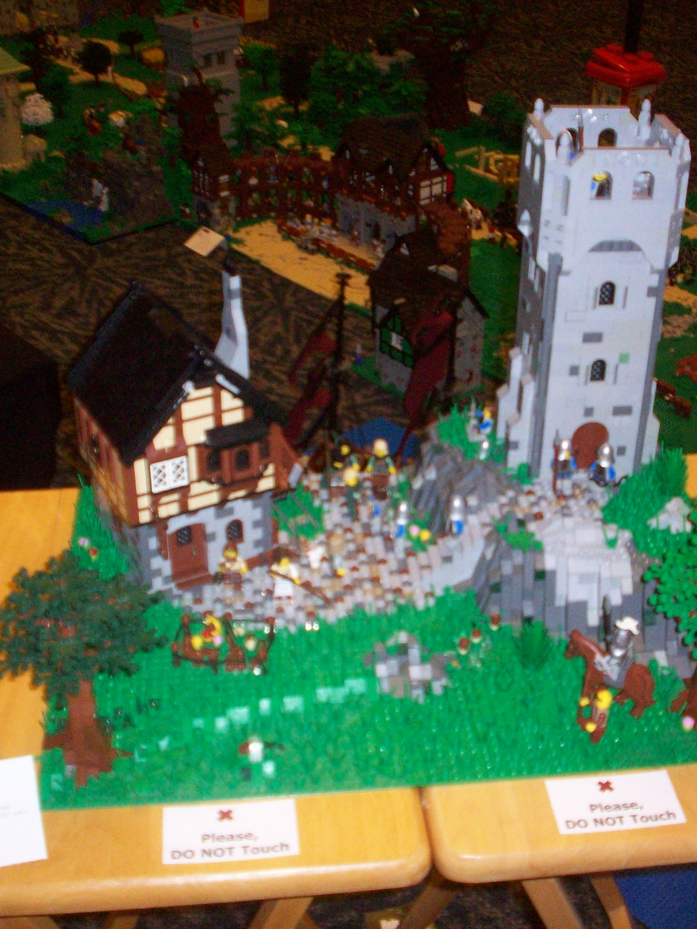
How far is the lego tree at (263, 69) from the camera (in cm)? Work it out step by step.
Edge pixels: (260, 43), (261, 90)
Real size ~ 16.2 cm
Size in the image = sqrt((261 - 260)**2 + (90 - 43)**2) = 47 px
Focal length ~ 1320 px
Depth = focal length * real size / size in the image = 1320 * 16.2 / 47 = 455.0 cm
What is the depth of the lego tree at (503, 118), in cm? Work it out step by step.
Edge pixels: (486, 102), (519, 143)
Real size ~ 16.7 cm
Size in the image = sqrt((519 - 486)**2 + (143 - 102)**2) = 53 px
Depth = focal length * real size / size in the image = 1320 * 16.7 / 53 = 415.9 cm
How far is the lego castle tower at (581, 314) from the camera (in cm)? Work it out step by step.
Edge pixels: (615, 104), (581, 469)
Real size ~ 30.0 cm
Size in the image = sqrt((615 - 581)**2 + (469 - 104)**2) = 367 px
Depth = focal length * real size / size in the image = 1320 * 30.0 / 367 = 107.9 cm
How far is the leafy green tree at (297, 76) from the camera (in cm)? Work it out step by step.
Edge pixels: (308, 45), (296, 116)
Real size ~ 23.4 cm
Size in the image = sqrt((308 - 296)**2 + (116 - 45)**2) = 72 px
Depth = focal length * real size / size in the image = 1320 * 23.4 / 72 = 429.0 cm
